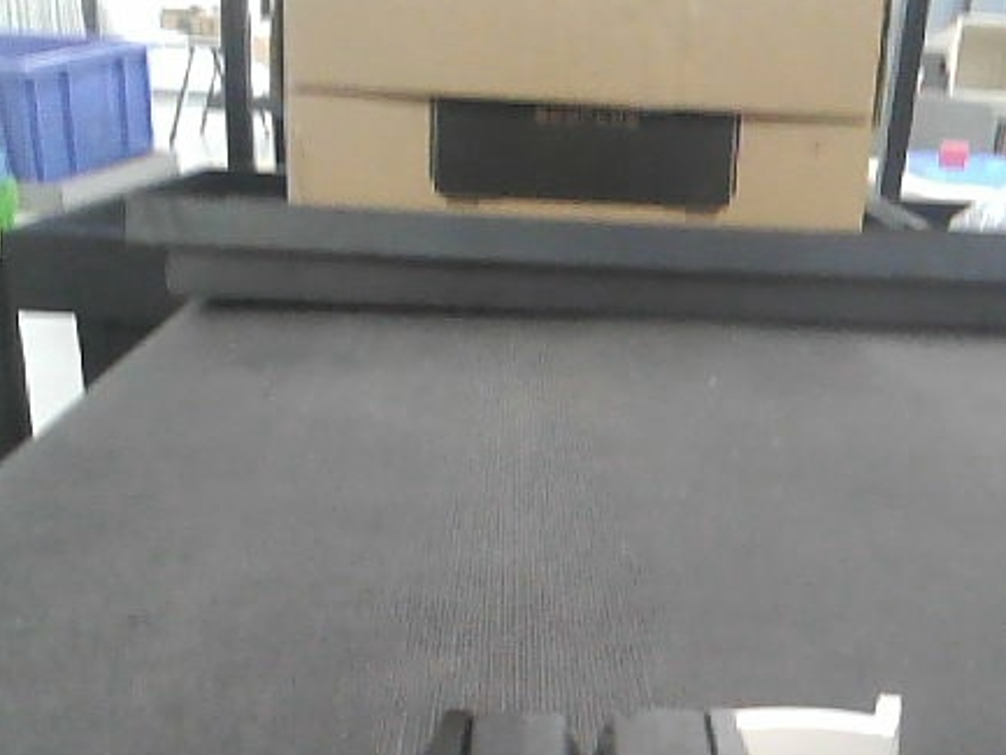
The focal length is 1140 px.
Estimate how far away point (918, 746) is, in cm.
39.2
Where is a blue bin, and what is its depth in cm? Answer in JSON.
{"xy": [63, 103], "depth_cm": 144.3}
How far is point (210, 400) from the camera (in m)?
0.699
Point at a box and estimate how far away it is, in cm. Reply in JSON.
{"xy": [647, 87], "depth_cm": 87.4}
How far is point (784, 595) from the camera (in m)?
0.490
